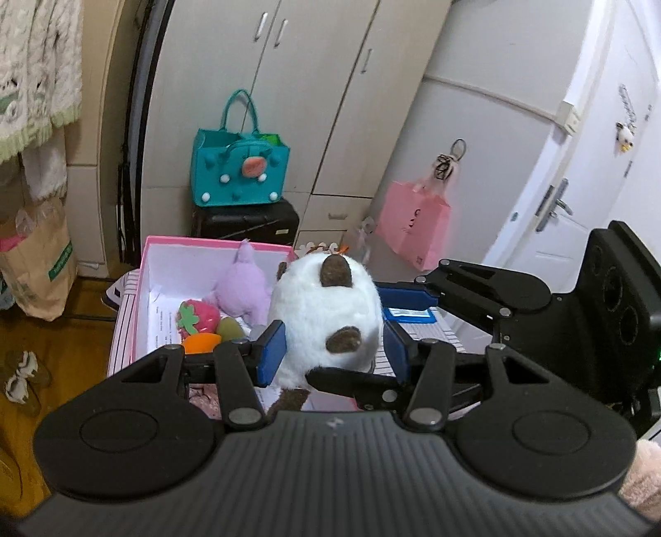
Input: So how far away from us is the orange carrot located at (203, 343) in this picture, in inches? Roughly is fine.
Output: 13 inches from the camera.
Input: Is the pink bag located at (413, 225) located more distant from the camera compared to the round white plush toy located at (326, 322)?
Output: yes
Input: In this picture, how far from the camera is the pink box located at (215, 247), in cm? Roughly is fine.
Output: Estimated at 38 centimeters.
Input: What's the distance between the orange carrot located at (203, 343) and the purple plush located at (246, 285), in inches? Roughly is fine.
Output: ~4 inches
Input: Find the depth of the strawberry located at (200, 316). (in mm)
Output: Looks like 355 millimeters.
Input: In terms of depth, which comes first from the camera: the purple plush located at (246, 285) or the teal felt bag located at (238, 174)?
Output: That's the purple plush.
